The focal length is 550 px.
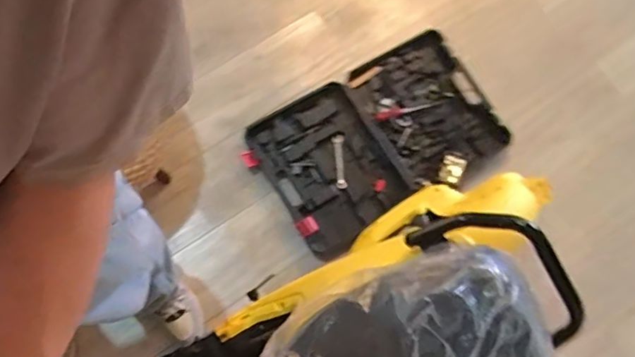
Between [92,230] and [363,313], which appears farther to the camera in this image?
[363,313]

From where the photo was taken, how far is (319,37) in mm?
1626

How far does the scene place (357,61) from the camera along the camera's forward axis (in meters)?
1.599

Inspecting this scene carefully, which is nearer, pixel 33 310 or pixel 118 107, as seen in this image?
pixel 118 107

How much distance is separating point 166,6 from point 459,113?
1.359m

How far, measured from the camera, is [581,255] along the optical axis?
5.990 feet

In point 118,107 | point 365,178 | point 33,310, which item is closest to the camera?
point 118,107

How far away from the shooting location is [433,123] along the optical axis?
159.8 cm

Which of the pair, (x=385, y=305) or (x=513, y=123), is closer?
(x=385, y=305)

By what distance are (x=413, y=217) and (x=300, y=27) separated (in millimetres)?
746

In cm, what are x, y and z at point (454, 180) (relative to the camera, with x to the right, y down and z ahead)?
(36.3, 0.8, 148.6)

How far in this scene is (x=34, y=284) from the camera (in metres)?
0.380

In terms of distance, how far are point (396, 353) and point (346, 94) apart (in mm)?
984

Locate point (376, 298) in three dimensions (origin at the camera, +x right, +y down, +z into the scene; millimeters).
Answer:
(75, 157, 703)

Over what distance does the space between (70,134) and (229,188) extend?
1154mm

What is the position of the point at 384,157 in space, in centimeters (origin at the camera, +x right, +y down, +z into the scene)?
(17.9, -5.3, 150.4)

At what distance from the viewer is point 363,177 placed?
58.97 inches

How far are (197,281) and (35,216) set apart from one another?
41.94 inches

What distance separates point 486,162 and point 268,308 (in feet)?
2.639

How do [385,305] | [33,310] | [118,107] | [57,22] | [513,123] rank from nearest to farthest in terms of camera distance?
[57,22] → [118,107] → [33,310] → [385,305] → [513,123]

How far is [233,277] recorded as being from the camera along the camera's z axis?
1430 mm

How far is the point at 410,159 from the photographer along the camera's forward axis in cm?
151.8

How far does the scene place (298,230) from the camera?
1.440 metres
